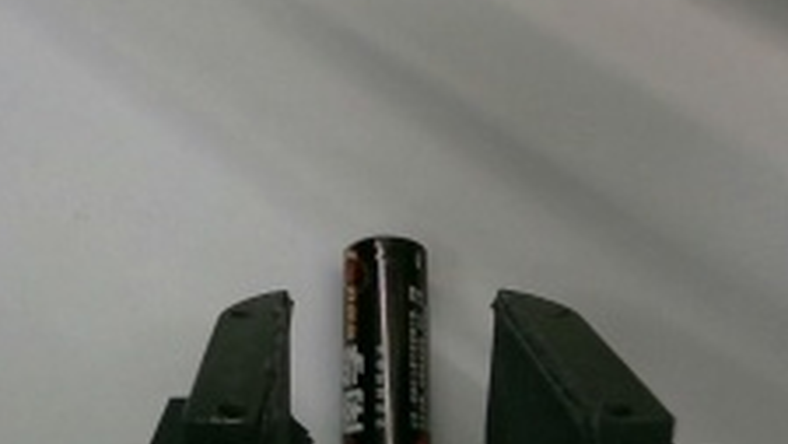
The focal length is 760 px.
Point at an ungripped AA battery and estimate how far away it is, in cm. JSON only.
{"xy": [386, 400], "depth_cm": 11.7}
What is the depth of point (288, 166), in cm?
14.3
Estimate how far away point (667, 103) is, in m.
0.14
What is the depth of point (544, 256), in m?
0.13
